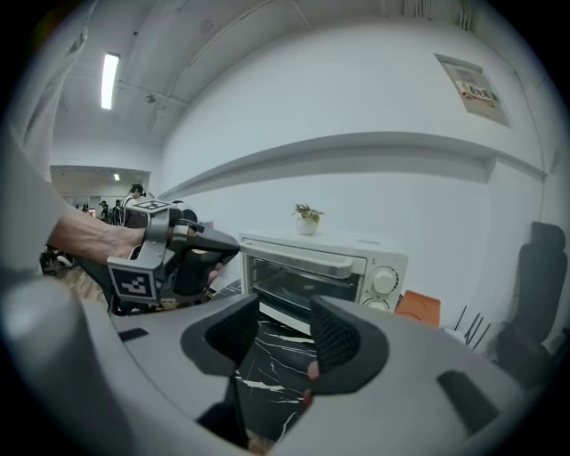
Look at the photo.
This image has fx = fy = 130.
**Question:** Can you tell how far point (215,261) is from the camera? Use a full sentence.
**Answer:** The estimated depth of point (215,261) from the camera is 0.193 m.

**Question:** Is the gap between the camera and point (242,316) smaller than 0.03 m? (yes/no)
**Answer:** No

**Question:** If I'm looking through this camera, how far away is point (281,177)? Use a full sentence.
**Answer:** The camera is separated from point (281,177) by 0.926 m.

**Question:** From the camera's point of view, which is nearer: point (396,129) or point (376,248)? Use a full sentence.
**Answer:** In the comparison between point (396,129) and point (376,248), the closer to the camera is point (376,248).

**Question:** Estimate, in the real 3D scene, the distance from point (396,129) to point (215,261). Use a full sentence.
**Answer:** A straight line from point (396,129) to point (215,261) would be 0.847 m long.

